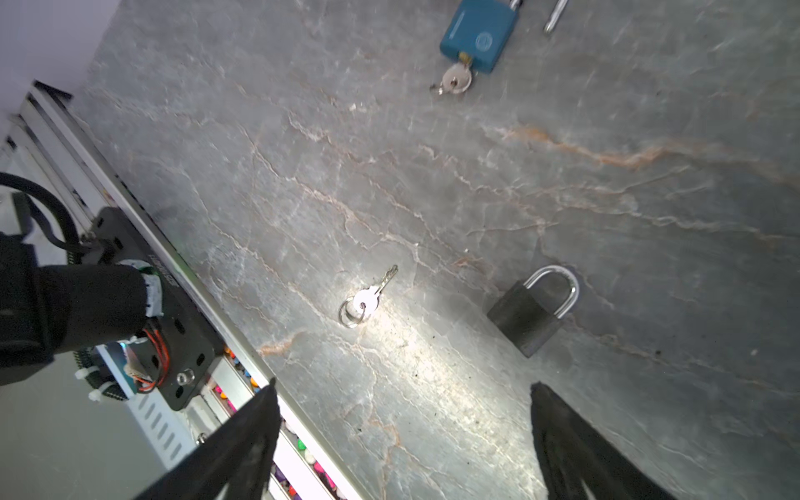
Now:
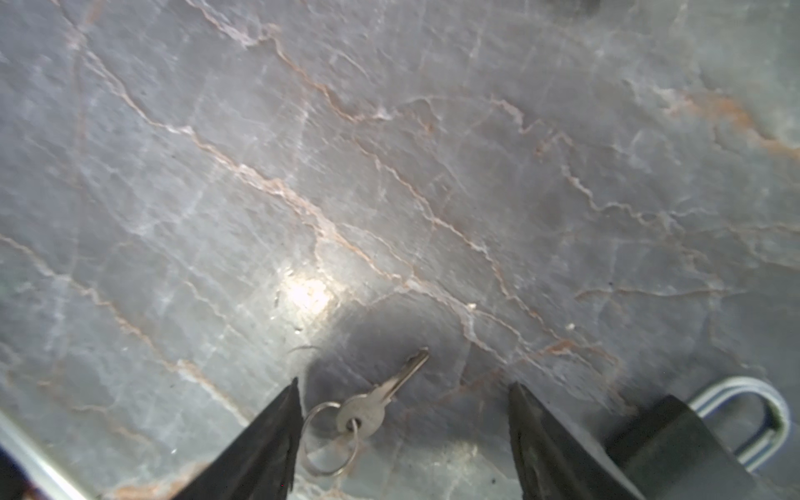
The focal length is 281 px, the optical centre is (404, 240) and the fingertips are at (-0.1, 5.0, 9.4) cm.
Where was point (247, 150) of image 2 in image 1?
[317, 184]
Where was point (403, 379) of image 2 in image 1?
[385, 283]
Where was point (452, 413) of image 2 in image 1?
[410, 300]
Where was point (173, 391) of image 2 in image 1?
[286, 297]
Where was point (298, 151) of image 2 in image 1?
[337, 181]
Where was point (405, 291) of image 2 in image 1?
[385, 240]
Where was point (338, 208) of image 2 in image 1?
[354, 204]
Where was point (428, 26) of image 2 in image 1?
[389, 120]
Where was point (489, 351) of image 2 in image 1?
[426, 266]
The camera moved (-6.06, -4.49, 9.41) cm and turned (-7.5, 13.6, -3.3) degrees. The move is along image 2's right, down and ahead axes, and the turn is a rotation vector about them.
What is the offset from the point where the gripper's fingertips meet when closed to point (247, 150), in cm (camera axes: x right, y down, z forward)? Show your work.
In image 1: (317, 184)
Lens distortion: small, but non-square pixels can throw off triangulation
Depth ≈ 9.8 cm
Right of the camera = (x − centre x) × depth ÷ focal length = (247 − 404) × 9.8 ÷ 281 = -5.5 cm
Down from the camera = (y − centre y) × depth ÷ focal length = (150 − 240) × 9.8 ÷ 281 = -3.1 cm
Offset = (right, down, depth) − fingertips = (-5.5, -3.1, 9.8) − (-0.1, 5.0, 9.4) = (-5.4, -8.1, 0.4) cm
Between the fingers? no
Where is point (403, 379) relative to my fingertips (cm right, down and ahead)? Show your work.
In image 1: (385, 283)
Lens distortion: small
Without the rotation = (385, 283) rotated by (7.5, -13.6, 3.3) degrees = (315, 244)
Parallax in y = 244 − 379 = -135 px
Pixels from centre = 244 − 240 = 4 px
Depth = (focal length × move down − pixels from centre × move ahead) ÷ parallax = (281 × (-4.49) − 4 × 9.41) ÷ (-135) = (-1261.69 − 37.64) ÷ (-135) = -1299.33 ÷ (-135) = 9.6 cm
Right of the camera ≈ 0.0 cm
Down from the camera ≈ 4.5 cm
Offset = (right, down, depth) − fingertips = (0.0, 4.5, 9.6) − (-0.1, 5.0, 9.4) = (0.1, -0.5, 0.2) cm
Between the fingers? yes
